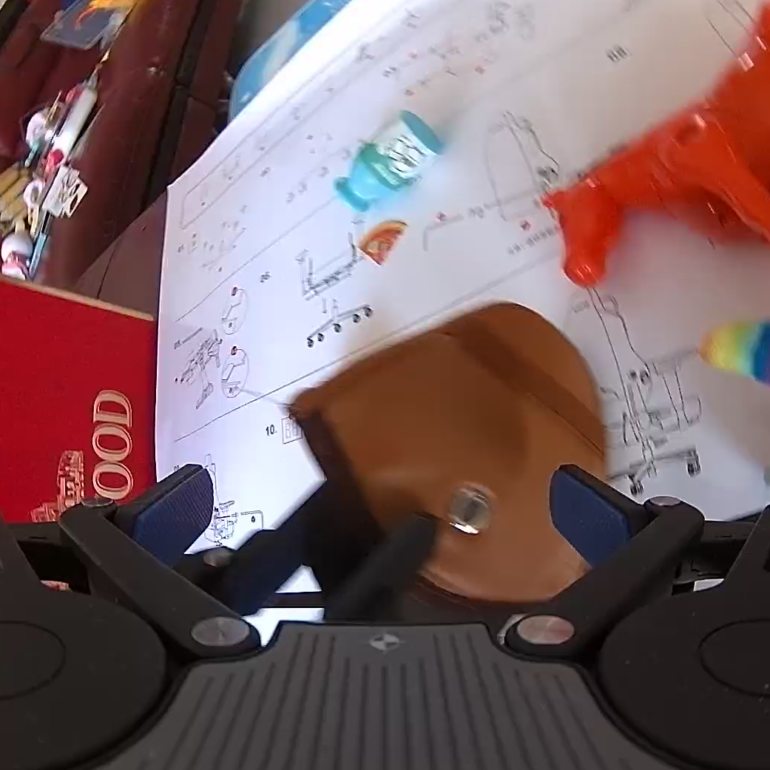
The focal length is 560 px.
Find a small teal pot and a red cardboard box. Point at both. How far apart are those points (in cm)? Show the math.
Small teal pot: pixel (390, 159), depth ~ 28.1 cm
Red cardboard box: pixel (36, 392), depth ~ 37.8 cm
Gap in the image plane ~ 31.3 cm
Depth gap = 37.8 - 28.1 = 9.7 cm
Total distance = sqrt(gap in the image plane**2 + depth gap**2) = sqrt(31.3**2 + 9.7**2) = 32.8 cm
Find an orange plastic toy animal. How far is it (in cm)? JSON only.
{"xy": [732, 147], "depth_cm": 13.1}
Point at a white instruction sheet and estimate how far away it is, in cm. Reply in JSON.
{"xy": [296, 214], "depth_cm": 37.5}
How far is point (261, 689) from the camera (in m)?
0.047
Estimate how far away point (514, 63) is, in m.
0.272
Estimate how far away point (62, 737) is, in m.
0.035
